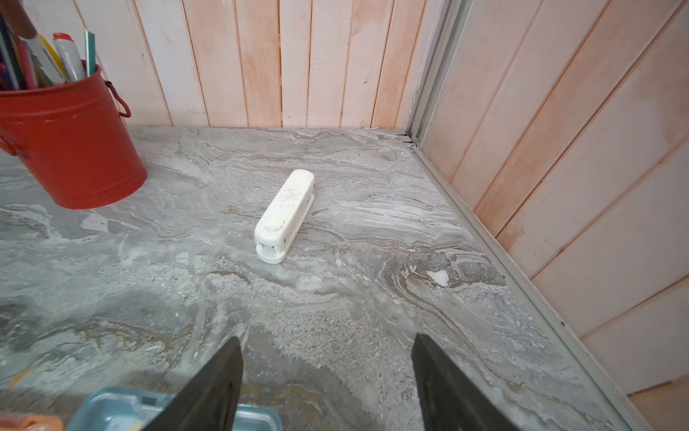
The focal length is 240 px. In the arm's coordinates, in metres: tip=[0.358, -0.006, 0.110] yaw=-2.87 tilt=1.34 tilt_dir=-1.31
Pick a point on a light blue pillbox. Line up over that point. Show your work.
Light blue pillbox: at (123, 411)
Spot straight below the gripper: (322, 418)
Gap right in the picture ≈ -0.120 m
Gap up in the picture ≈ -0.002 m
Picture right, in the arm's axes = (cos(yaw), sin(yaw)) = (cos(-2.87), sin(-2.87)) = (-0.963, -0.268)
Picture up, in the arm's axes = (-sin(yaw), cos(yaw)) = (0.268, -0.963)
Move = gap right × picture right + gap up × picture up = -0.120 × (-0.963, -0.268) + (-0.002) × (0.268, -0.963) = (0.115, 0.034) m
Goal = tip + move = (0.358, -0.006) + (0.115, 0.034) = (0.473, 0.028) m
Length of the move = √(0.115² + 0.034²) = 0.120 m
Lined up to begin with (within 0.02 m)? 0.120 ≥ 0.02, so no
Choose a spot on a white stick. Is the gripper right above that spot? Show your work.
White stick: at (285, 214)
Spot straight below the gripper: (322, 418)
Gap right in the picture ≈ -0.043 m
Gap up in the picture ≈ 0.137 m
Picture right, in the arm's axes = (cos(yaw), sin(yaw)) = (cos(-2.87), sin(-2.87)) = (-0.963, -0.268)
Picture up, in the arm's axes = (-sin(yaw), cos(yaw)) = (0.268, -0.963)
Move = gap right × picture right + gap up × picture up = -0.043 × (-0.963, -0.268) + 0.137 × (0.268, -0.963) = (0.078, -0.120) m
Goal = tip + move = (0.358, -0.006) + (0.078, -0.120) = (0.436, -0.126) m
Length of the move = √(0.078² + (-0.120)²) = 0.143 m
Lined up (within 0.02 m)? 0.143 ≥ 0.02, so no
